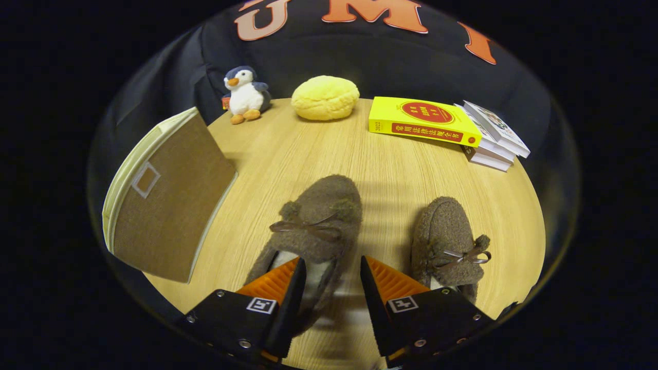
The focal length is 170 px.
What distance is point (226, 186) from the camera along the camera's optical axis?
0.27 metres

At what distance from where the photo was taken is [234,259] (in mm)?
197

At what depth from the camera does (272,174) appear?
293mm

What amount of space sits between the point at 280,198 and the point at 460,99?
0.67 metres

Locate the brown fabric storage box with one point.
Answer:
(169, 201)

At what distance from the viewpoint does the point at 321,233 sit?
149mm

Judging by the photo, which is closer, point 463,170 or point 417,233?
point 417,233

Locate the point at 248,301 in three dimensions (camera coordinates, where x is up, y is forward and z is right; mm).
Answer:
(-66, 62, -46)

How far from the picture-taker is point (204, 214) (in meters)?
0.21

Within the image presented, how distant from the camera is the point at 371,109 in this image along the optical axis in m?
0.35

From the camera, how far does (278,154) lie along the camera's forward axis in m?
0.33

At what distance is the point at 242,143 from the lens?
1.205 ft

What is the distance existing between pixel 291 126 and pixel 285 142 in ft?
0.23

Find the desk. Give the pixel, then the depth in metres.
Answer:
(390, 170), 0.277 metres

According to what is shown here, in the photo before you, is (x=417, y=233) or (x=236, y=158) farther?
(x=236, y=158)

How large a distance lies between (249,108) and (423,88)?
0.57 m

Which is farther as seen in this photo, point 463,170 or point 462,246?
point 463,170

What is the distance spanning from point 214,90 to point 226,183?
82.0cm

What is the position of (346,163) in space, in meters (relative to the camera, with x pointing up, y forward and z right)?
(0.057, 0.293, 0.021)
